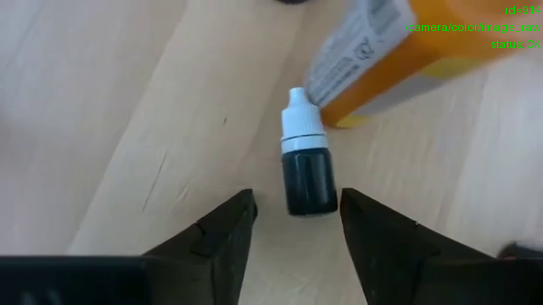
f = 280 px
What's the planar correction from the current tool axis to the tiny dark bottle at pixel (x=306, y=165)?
0.0 in to the right / 0.8 in up
